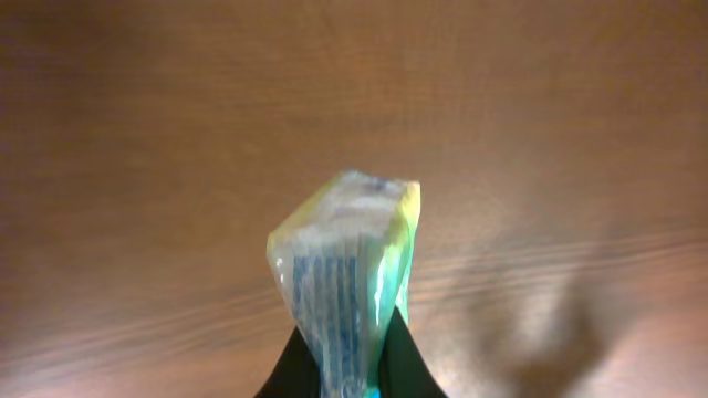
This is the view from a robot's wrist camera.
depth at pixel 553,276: 351 millimetres
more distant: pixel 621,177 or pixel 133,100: Pixel 621,177
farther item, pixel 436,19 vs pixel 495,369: Pixel 495,369
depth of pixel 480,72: 307 millimetres
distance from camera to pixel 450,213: 317 millimetres
